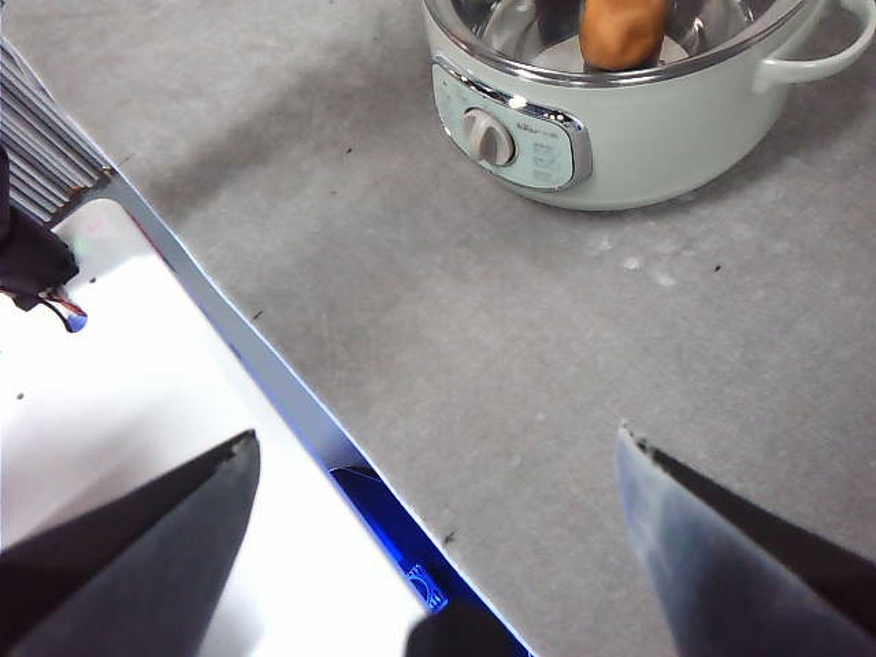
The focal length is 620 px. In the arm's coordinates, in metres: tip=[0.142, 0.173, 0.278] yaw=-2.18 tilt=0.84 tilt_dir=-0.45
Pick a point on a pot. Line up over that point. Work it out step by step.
Pot: at (579, 137)
Spot straight below the gripper: (521, 579)
Gap right in the image ≈ 0.047 m
Gap up in the image ≈ 0.226 m
Image right, in the arm's axes = (cos(yaw), sin(yaw)) = (cos(-2.18), sin(-2.18)) = (-0.572, -0.820)
Image up, in the arm's axes = (-sin(yaw), cos(yaw)) = (0.820, -0.572)
Move = gap right × image right + gap up × image up = 0.047 × (-0.572, -0.820) + 0.226 × (0.820, -0.572) = (0.158, -0.168) m
New position = tip + move = (0.142, 0.173) + (0.158, -0.168) = (0.300, 0.005) m
Distance to move = √(0.158² + (-0.168)²) = 0.231 m
Lined up before the move (within 0.02 m)? 0.231 ≥ 0.02, so no
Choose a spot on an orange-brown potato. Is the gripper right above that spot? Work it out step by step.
Orange-brown potato: at (622, 30)
Spot straight below the gripper: (521, 579)
Gap right in the image ≈ 0.080 m
Gap up in the image ≈ 0.310 m
Image right, in the arm's axes = (cos(yaw), sin(yaw)) = (cos(-2.18), sin(-2.18)) = (-0.572, -0.820)
Image up, in the arm's axes = (-sin(yaw), cos(yaw)) = (0.820, -0.572)
Move = gap right × image right + gap up × image up = 0.080 × (-0.572, -0.820) + 0.310 × (0.820, -0.572) = (0.208, -0.243) m
New position = tip + move = (0.142, 0.173) + (0.208, -0.243) = (0.350, -0.070) m
Distance to move = √(0.208² + (-0.243)²) = 0.320 m
Lined up (within 0.02 m)? 0.320 ≥ 0.02, so no
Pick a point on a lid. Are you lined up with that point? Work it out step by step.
Lid: at (522, 37)
Spot straight below the gripper: (521, 579)
Gap right in the image ≈ 0.018 m
Gap up in the image ≈ 0.381 m
Image right, in the arm's axes = (cos(yaw), sin(yaw)) = (cos(-2.18), sin(-2.18)) = (-0.572, -0.820)
Image up, in the arm's axes = (-sin(yaw), cos(yaw)) = (0.820, -0.572)
Move = gap right × image right + gap up × image up = 0.018 × (-0.572, -0.820) + 0.381 × (0.820, -0.572) = (0.302, -0.233) m
New position = tip + move = (0.142, 0.173) + (0.302, -0.233) = (0.444, -0.060) m
Distance to move = √(0.302² + (-0.233)²) = 0.381 m
Lined up (within 0.02 m)? 0.381 ≥ 0.02, so no
